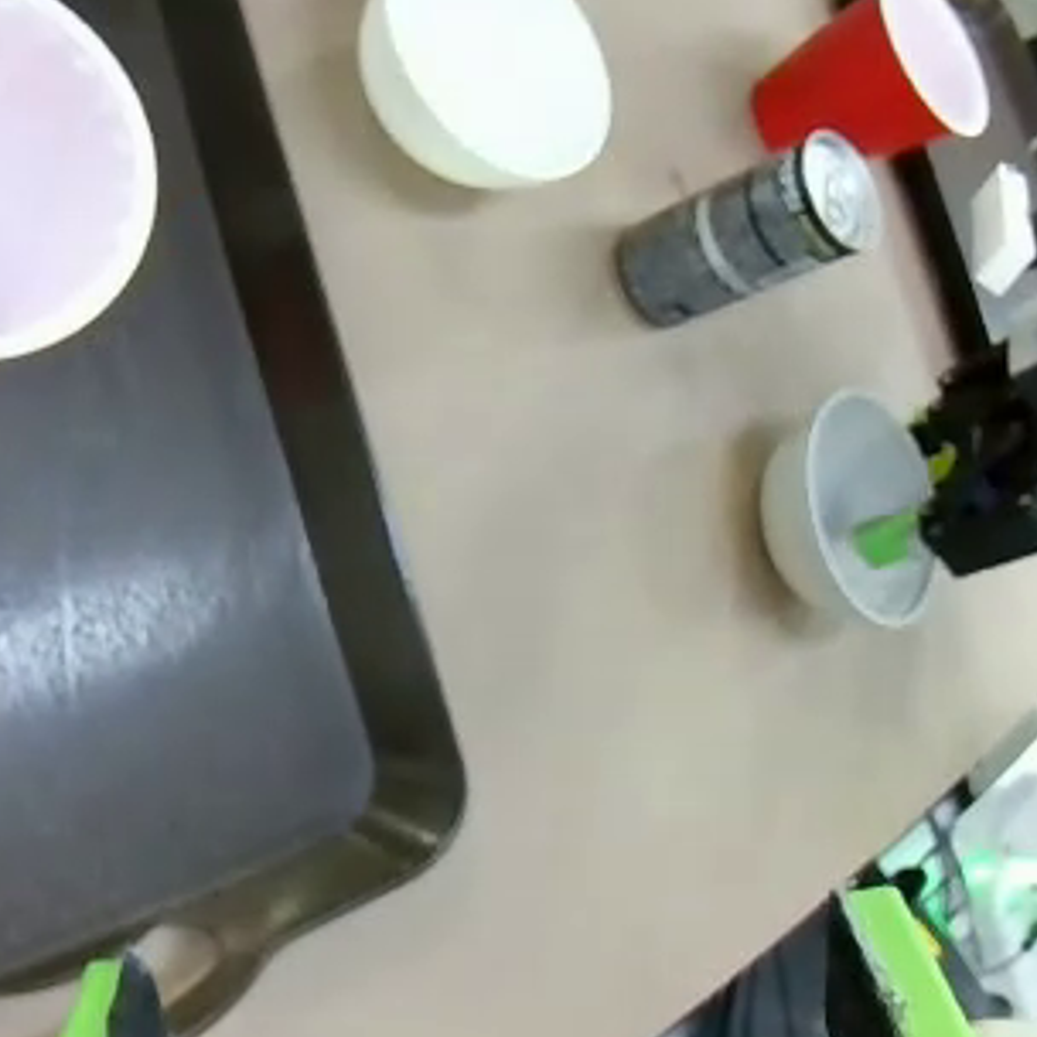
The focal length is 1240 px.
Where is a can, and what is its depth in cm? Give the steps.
Location: (796, 213)
Endpoints: (727, 179), (768, 284)
Apparent size = √((768 - 727)² + (284 - 179)²) = 113 px
Actual size ≈ 4.9 cm
Depth = focal length · actual size / apparent size = 1240 · 4.9 / 113 = 53.8 cm
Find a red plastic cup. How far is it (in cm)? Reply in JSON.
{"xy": [888, 76], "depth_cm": 58.8}
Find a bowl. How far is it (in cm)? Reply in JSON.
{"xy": [486, 76], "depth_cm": 49.7}
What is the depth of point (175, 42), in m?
0.439
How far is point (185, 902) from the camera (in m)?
0.386
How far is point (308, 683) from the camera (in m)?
0.442
